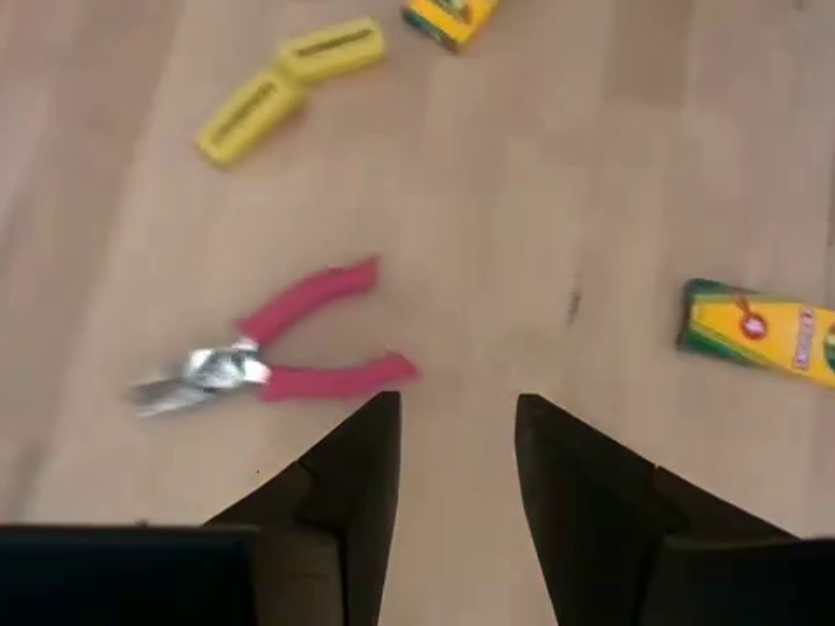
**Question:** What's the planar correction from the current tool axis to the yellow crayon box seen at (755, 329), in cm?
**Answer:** Right: 17.6 centimetres / down: 5.1 centimetres.

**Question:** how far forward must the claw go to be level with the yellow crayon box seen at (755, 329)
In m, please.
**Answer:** 0.181 metres.

